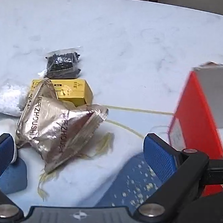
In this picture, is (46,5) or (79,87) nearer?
(79,87)

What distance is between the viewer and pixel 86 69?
1.218 ft

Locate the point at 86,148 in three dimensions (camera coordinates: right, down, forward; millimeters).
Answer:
(-29, 44, 293)

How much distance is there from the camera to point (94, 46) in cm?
40.5

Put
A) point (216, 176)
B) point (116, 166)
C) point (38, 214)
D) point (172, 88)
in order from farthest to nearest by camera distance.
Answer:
point (172, 88) > point (116, 166) > point (216, 176) > point (38, 214)

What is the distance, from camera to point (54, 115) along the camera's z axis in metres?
0.26

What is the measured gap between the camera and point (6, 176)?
0.857ft

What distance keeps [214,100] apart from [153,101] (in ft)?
0.32

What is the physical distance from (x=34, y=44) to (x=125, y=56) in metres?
0.16

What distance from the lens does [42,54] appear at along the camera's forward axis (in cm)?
38.7

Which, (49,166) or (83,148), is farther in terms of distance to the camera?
(83,148)

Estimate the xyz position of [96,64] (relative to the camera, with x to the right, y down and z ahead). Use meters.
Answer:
(-0.023, -0.072, 0.379)

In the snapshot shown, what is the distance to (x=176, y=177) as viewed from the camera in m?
0.08

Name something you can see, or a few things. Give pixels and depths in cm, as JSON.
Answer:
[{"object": "yellow carton", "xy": [75, 89], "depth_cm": 30.4}, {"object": "foil pouch", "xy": [58, 125], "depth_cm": 25.4}]

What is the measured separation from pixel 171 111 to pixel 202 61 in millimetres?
127

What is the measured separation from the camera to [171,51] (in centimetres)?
40.8

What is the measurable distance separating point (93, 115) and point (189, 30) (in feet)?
0.98

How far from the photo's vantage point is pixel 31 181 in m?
0.26
